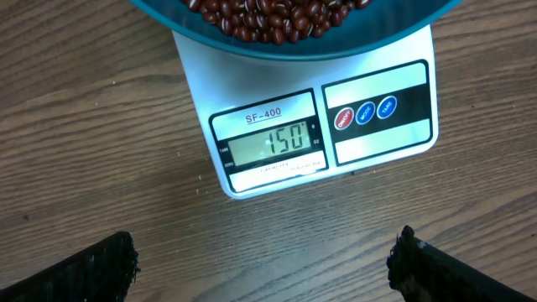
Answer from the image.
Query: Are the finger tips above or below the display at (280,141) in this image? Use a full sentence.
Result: The finger tips appear below the display at (280,141) in the image.
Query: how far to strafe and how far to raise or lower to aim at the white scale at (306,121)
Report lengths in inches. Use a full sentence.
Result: You point straight at the white scale after moving 1.0 inches to the right and 0.5 inches up.
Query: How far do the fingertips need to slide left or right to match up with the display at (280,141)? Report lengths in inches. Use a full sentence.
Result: Measured left/right from the fingertips, the display at (280,141) sits 0.3 inches to the right.
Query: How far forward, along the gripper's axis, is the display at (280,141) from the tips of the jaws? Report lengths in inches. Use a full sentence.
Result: Measured along the approach axis, the fingertips are short of the display at (280,141) by 3.7 inches.
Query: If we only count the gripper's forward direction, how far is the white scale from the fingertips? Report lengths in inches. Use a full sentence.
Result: The approach-axis offset between the TCP and the white scale is 3.8 inches.
